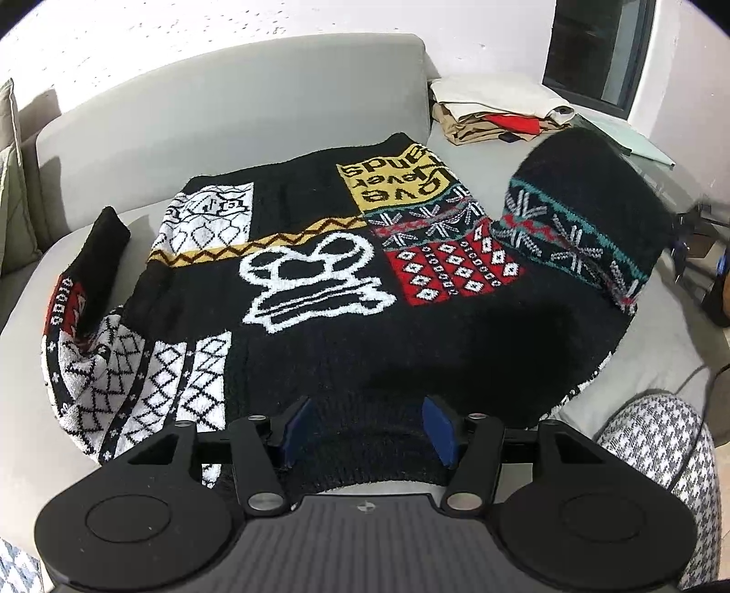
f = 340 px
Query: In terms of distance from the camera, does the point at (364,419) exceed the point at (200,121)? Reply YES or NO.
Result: NO
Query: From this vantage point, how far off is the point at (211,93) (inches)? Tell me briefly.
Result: I'd estimate 18.9 in.
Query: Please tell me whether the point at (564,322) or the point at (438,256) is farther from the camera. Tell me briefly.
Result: Farther: the point at (438,256)
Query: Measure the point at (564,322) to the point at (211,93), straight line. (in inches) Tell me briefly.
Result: Best guess: 25.5 in.
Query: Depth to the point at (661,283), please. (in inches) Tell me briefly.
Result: Roughly 13.4 in.
